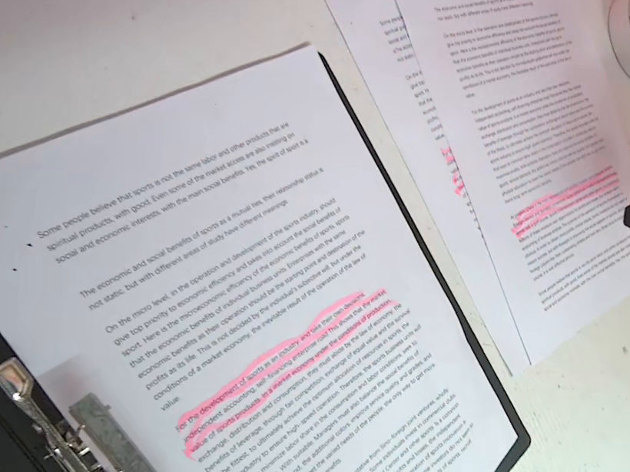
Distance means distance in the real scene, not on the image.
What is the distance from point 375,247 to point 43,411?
18.8 cm

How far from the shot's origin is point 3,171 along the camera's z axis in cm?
29.2

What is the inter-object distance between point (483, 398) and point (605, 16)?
0.381m

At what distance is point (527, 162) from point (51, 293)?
12.98 inches

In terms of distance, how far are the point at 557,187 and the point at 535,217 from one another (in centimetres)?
4.0

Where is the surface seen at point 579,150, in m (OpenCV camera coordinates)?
(0.240, -0.076, 0.434)

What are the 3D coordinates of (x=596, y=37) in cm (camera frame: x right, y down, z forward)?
(27.3, -18.5, 46.6)

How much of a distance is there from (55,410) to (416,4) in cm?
32.7

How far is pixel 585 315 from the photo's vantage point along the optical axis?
0.403 meters

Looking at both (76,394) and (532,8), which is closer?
(76,394)

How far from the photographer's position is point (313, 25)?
0.362 meters

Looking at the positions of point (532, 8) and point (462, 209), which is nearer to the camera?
point (462, 209)

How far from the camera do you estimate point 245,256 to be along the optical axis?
0.319 meters

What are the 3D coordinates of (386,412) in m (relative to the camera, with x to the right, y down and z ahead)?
(0.046, 0.107, 0.328)

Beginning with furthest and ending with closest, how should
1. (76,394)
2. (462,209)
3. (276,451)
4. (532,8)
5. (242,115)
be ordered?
1. (532,8)
2. (462,209)
3. (242,115)
4. (276,451)
5. (76,394)

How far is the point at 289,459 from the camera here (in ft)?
1.004

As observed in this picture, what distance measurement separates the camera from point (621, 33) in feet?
1.522

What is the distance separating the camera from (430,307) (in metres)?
0.353

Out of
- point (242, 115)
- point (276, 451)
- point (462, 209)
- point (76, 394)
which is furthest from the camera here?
point (462, 209)

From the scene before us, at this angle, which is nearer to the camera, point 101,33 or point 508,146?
point 101,33

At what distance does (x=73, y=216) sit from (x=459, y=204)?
23.4cm

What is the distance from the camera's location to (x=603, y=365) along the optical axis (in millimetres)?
401

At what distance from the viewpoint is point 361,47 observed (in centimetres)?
37.1
